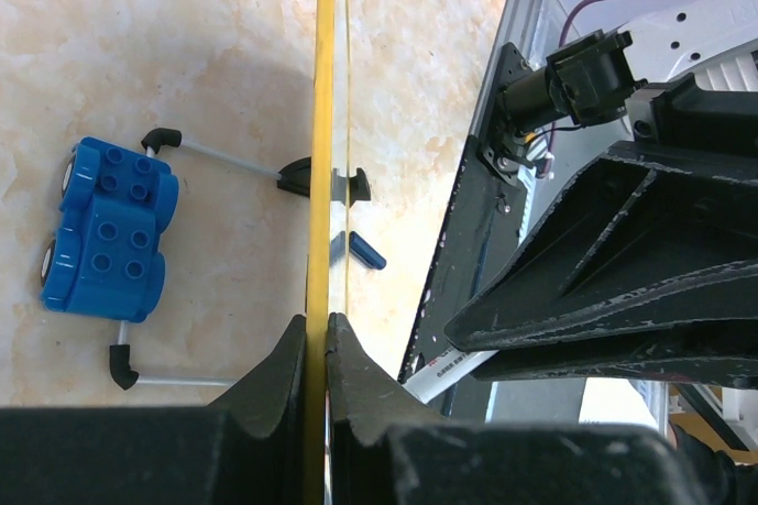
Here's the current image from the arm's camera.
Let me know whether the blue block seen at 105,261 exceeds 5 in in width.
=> no
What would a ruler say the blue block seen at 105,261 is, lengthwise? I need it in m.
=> around 0.092 m
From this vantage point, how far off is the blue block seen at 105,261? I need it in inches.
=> around 9.2 in
